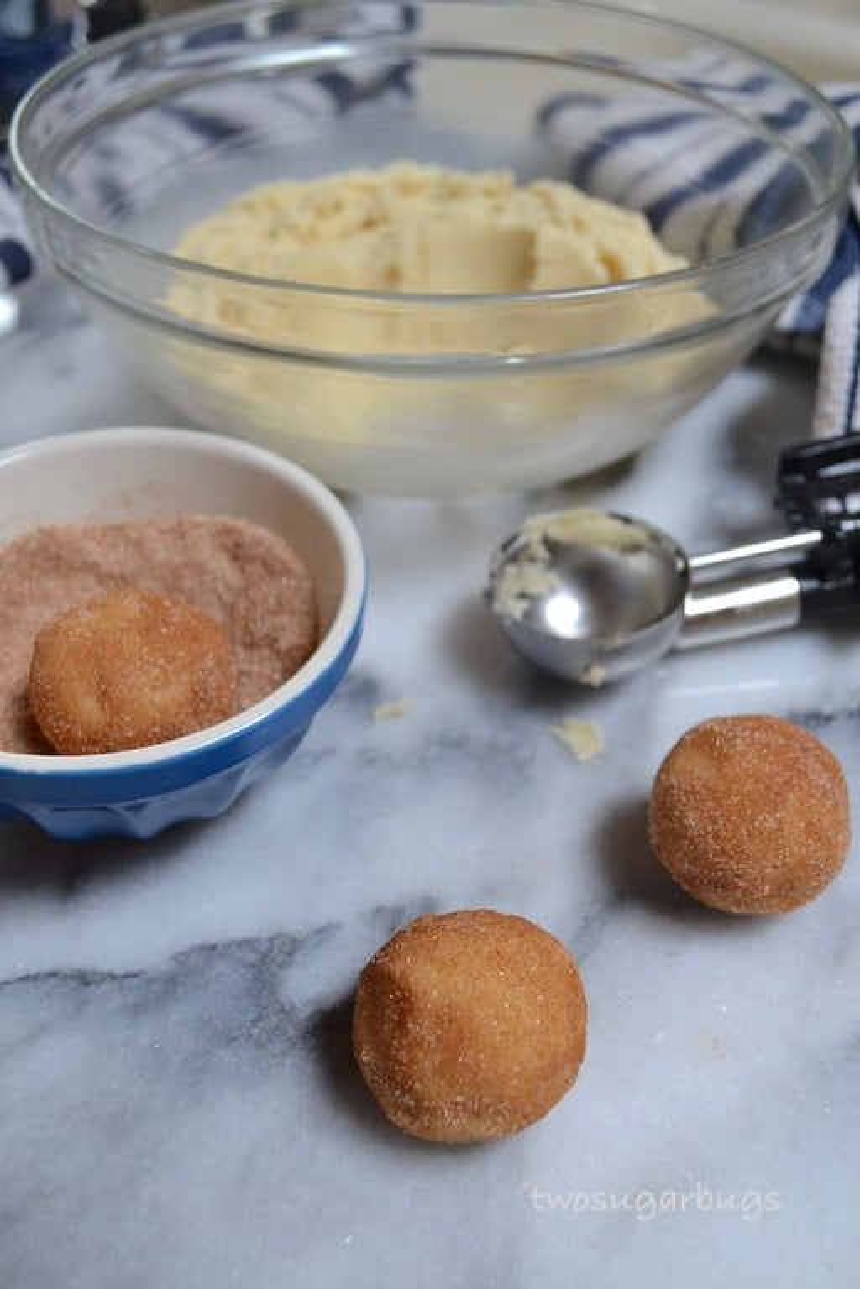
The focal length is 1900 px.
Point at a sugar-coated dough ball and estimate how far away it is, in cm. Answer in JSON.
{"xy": [469, 1026], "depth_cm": 34.9}
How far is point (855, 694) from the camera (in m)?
0.452
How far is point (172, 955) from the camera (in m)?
0.390
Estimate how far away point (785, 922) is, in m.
0.398
